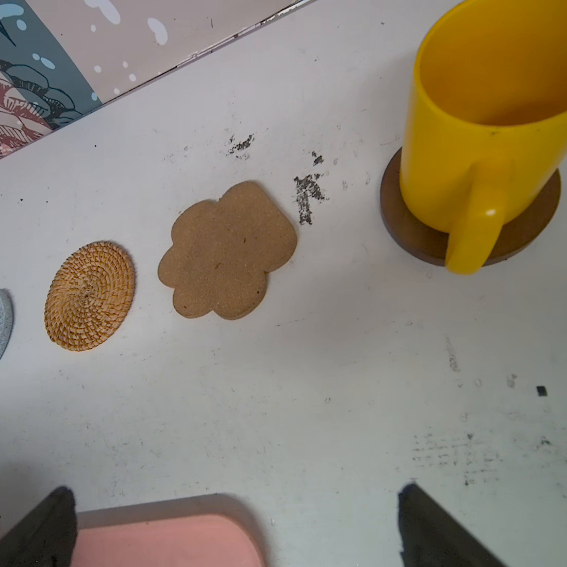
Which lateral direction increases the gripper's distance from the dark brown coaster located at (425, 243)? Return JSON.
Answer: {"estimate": "left"}
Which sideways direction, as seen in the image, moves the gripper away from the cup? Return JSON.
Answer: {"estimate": "left"}
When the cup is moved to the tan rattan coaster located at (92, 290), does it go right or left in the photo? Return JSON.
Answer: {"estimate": "left"}
